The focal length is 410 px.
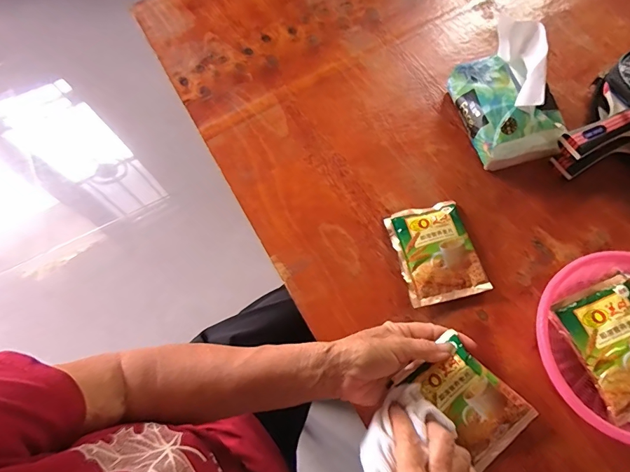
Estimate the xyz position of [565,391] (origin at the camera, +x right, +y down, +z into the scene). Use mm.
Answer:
(228, 142, 352)

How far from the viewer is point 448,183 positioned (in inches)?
19.08

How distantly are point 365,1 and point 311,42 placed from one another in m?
0.121

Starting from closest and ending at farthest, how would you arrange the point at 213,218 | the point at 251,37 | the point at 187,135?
the point at 251,37, the point at 213,218, the point at 187,135

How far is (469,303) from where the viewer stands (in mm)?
423

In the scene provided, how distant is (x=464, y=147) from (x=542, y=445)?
0.339 metres

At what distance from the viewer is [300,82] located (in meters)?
0.571

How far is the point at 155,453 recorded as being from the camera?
0.307m

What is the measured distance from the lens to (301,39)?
61.0cm

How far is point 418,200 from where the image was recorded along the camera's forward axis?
0.480m

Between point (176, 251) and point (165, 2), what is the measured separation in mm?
580

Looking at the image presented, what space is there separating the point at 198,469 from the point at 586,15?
2.444 feet

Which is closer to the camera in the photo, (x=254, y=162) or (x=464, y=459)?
(x=464, y=459)

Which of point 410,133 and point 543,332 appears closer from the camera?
point 543,332

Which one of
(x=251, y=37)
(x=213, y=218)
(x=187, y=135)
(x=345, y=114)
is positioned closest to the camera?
(x=345, y=114)

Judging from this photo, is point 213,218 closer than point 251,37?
No

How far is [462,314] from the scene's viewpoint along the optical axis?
0.422m

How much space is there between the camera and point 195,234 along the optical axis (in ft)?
3.605

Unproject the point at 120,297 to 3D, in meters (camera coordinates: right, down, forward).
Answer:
(-0.459, 0.148, 1.015)

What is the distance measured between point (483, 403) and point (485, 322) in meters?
0.085

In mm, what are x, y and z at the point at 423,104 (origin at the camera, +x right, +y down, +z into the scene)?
(147, -178, 540)

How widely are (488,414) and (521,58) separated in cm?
39.2

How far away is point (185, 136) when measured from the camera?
1241 mm
